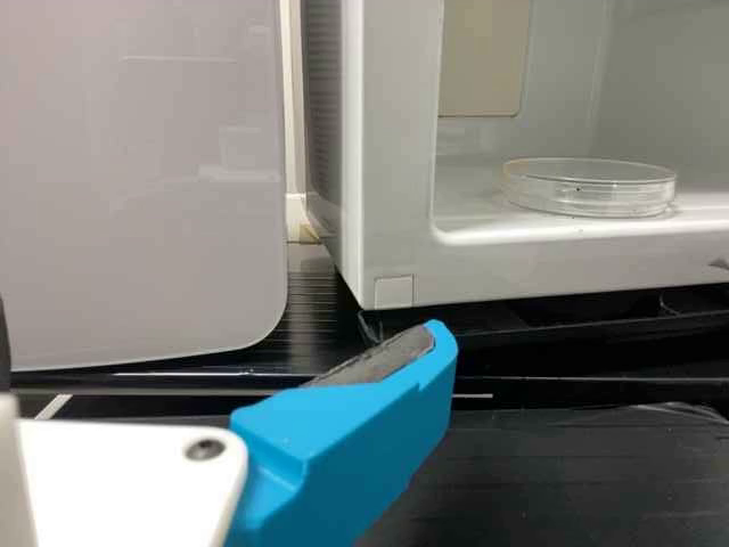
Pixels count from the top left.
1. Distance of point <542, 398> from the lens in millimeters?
243
